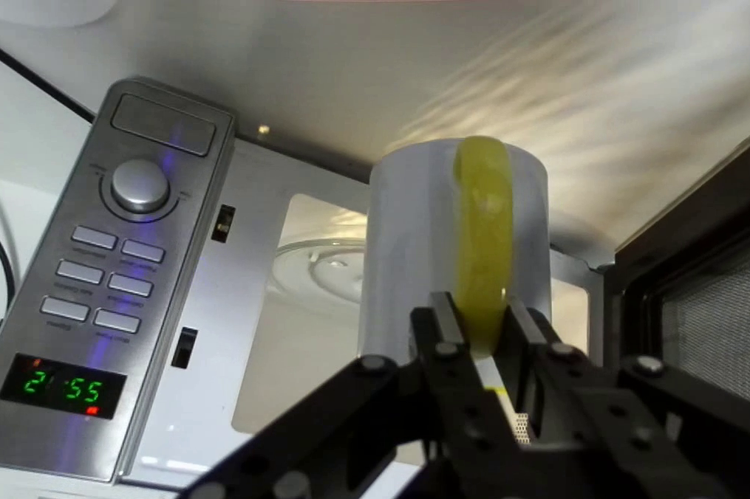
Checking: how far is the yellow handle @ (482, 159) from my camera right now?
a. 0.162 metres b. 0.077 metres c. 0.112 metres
a
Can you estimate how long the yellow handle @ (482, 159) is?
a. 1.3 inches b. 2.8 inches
b
